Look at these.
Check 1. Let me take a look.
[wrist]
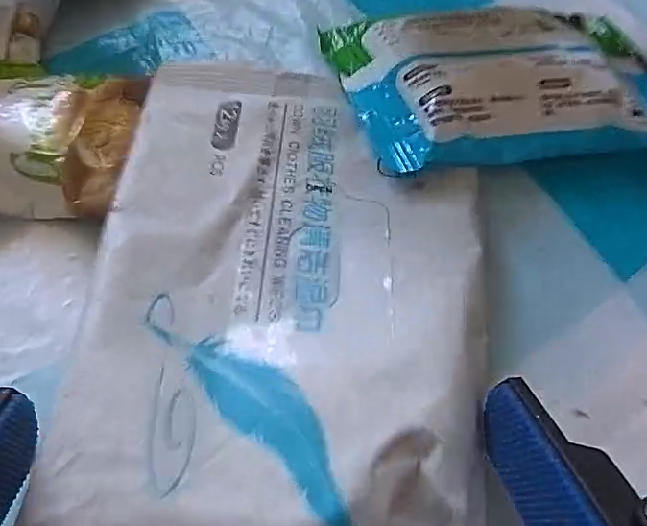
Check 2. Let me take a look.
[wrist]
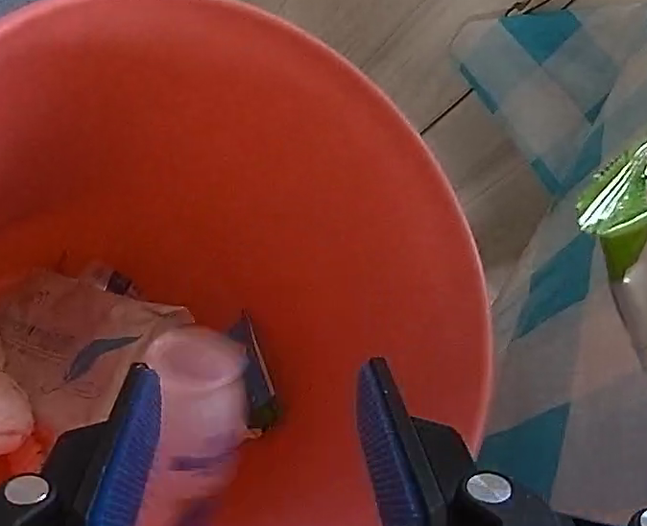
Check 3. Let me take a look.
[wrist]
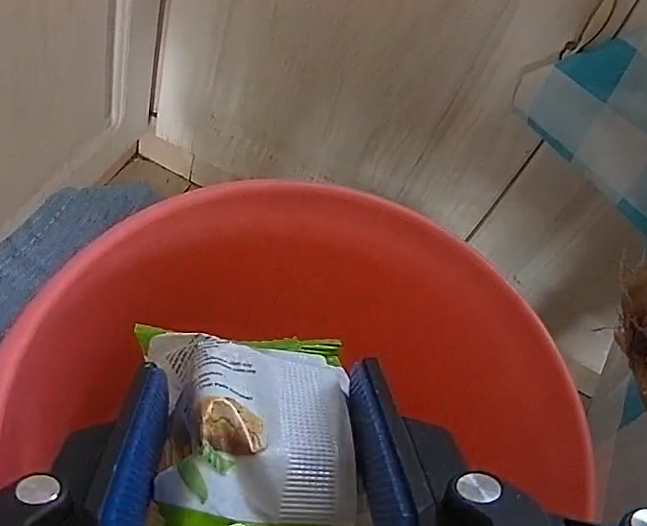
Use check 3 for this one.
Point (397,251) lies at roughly 9.5 inches from the camera.
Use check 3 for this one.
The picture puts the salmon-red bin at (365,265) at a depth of 9.7 inches.
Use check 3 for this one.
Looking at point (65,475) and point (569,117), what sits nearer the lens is point (65,475).
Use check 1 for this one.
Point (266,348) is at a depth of 4.6 inches.
